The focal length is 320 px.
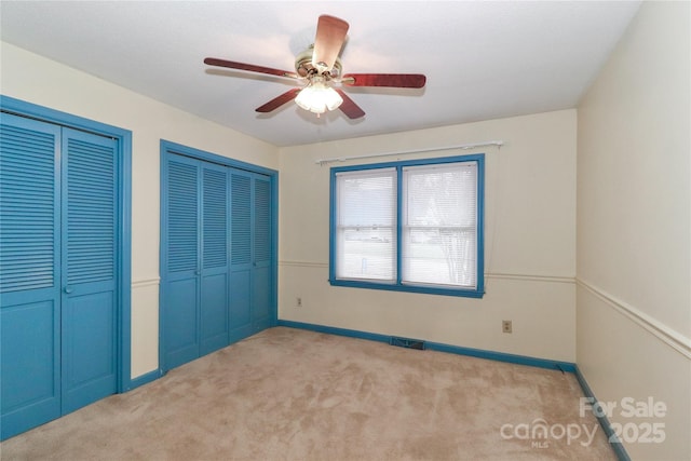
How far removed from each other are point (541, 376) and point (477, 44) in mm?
2874

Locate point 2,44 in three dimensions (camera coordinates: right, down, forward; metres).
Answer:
(-2.16, -1.17, 2.00)

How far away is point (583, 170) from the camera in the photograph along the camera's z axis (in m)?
2.78

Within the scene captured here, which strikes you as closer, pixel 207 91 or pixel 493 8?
pixel 493 8

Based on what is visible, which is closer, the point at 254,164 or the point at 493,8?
the point at 493,8

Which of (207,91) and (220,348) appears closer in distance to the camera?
(207,91)

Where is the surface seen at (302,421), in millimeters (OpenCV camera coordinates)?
(-303, 1358, 2258)

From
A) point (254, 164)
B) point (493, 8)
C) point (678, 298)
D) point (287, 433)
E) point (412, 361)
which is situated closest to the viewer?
point (678, 298)

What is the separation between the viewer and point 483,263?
340 cm

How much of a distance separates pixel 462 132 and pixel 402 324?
230 centimetres

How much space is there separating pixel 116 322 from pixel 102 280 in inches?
14.9

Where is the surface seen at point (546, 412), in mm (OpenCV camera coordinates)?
(1494, 1354, 2357)

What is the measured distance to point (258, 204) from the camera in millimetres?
4219

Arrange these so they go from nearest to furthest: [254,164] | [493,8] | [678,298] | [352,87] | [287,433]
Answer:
[678,298], [493,8], [287,433], [352,87], [254,164]

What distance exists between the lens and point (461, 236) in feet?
11.5

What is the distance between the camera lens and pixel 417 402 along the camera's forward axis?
8.23 feet

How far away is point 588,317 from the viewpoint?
2.61 metres

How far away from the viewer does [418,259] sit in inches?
146

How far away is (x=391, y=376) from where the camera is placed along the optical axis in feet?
9.68

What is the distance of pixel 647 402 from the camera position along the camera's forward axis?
62.6 inches

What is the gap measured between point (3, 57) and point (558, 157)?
4.38m

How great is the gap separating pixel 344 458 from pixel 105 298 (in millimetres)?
2221

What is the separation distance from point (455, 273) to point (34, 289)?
11.9ft
